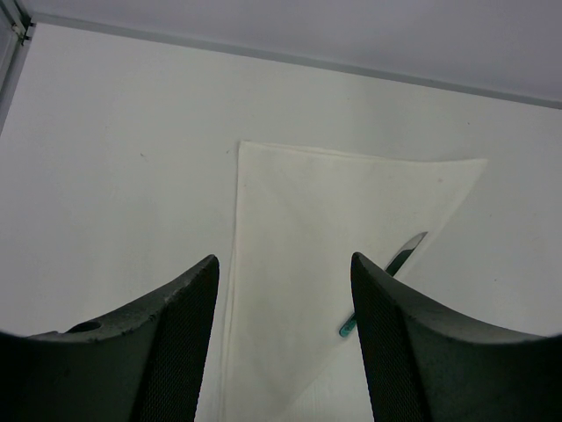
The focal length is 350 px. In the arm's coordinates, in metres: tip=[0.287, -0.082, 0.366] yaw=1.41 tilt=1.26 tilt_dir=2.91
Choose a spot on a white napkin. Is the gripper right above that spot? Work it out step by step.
White napkin: at (313, 206)
Spot straight below the gripper: (227, 319)
Offset right in the image: about 0.129 m
Offset up in the image: about 0.181 m
Image right, in the arm's axes = (cos(yaw), sin(yaw)) = (cos(1.41), sin(1.41)) = (0.160, 0.987)
Image up, in the arm's axes = (-sin(yaw), cos(yaw)) = (-0.987, 0.160)
Move = offset right * image right + offset up * image up = 0.129 * (0.160, 0.987) + 0.181 * (-0.987, 0.160) = (-0.158, 0.156) m
New position = tip + move = (0.287, -0.082) + (-0.158, 0.156) = (0.129, 0.074) m
Distance to move = sqrt((-0.158)^2 + 0.156^2) = 0.222 m
Lined up (within 0.02 m)? 0.222 >= 0.02, so no
